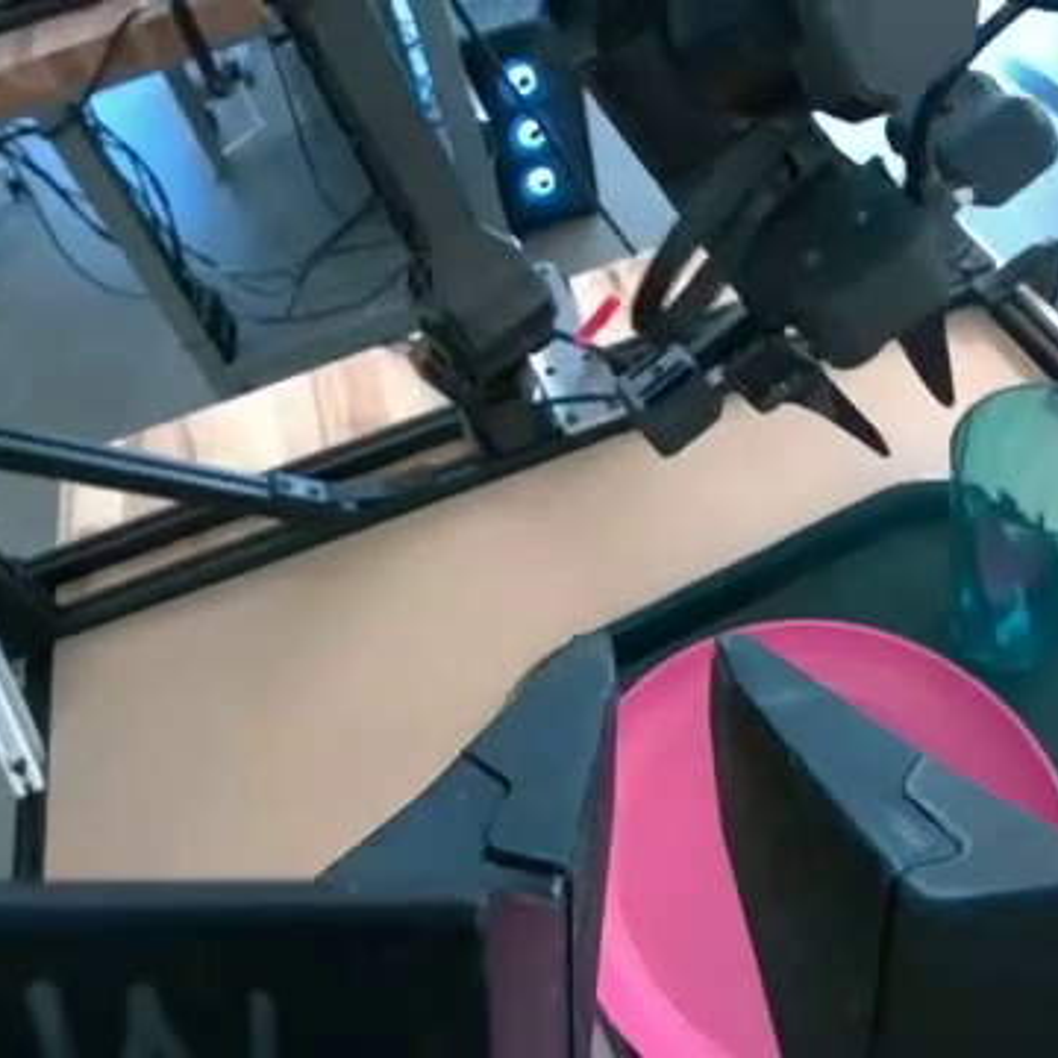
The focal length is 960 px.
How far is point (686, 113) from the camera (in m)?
0.316
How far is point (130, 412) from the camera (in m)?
2.080
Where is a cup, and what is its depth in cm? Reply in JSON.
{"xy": [1056, 459], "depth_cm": 50.5}
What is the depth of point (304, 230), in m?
2.161
